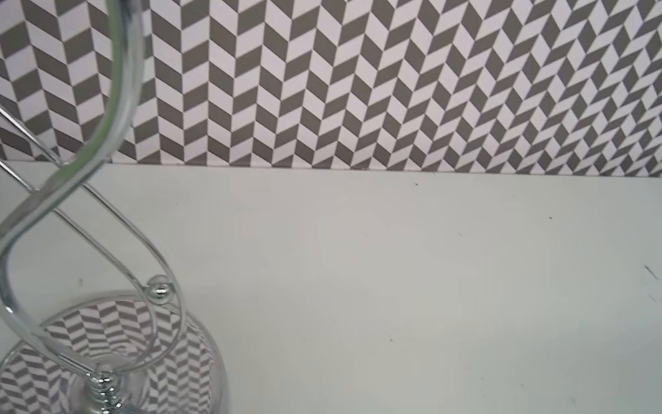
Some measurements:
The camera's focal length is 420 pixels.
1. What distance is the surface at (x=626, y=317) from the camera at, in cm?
45.3 centimeters.
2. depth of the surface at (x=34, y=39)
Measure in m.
0.340 meters.
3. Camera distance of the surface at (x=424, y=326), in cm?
38.1 centimeters.
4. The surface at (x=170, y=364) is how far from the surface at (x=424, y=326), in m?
0.216 meters.
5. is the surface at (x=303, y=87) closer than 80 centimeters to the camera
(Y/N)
Y.
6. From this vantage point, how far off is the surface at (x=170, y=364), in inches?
11.0 inches.
